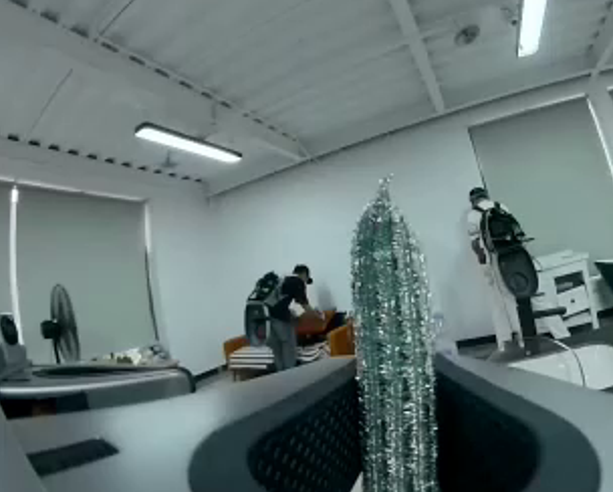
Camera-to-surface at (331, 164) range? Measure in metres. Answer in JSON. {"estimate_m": 3.94}
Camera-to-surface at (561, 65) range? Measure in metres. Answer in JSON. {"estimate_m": 2.15}
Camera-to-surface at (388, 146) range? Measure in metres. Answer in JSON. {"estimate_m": 3.56}
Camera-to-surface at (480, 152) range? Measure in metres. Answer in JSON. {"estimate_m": 3.00}
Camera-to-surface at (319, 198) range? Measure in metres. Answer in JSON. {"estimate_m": 4.01}
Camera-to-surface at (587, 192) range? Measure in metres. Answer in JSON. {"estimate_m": 2.33}
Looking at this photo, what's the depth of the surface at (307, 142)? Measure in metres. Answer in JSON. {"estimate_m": 3.90}
